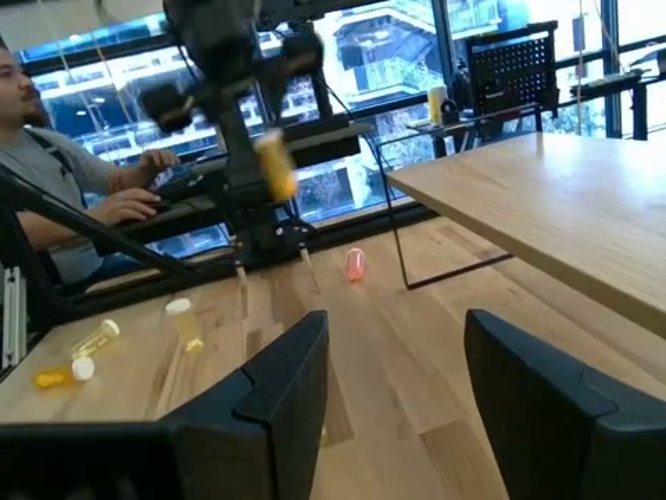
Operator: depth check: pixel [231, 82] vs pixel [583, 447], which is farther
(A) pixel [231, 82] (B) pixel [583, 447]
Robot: (A)
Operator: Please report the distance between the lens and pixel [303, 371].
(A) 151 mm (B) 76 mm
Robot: (B)
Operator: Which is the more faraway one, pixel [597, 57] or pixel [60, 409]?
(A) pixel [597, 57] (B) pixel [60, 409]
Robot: (A)
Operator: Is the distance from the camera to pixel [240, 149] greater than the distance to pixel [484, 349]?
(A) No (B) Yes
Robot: (B)
